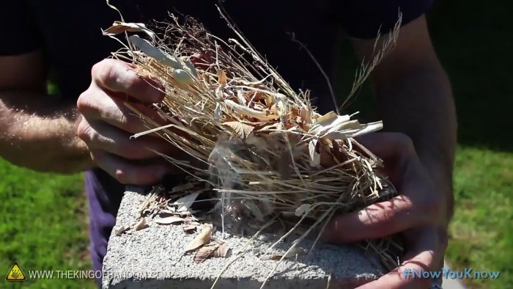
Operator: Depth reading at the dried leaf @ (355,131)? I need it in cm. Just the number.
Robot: 67.9
